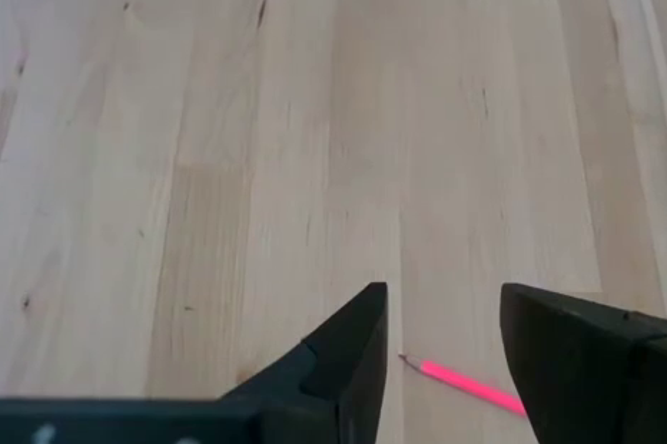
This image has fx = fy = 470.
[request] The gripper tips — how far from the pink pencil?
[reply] approximately 18.6 cm
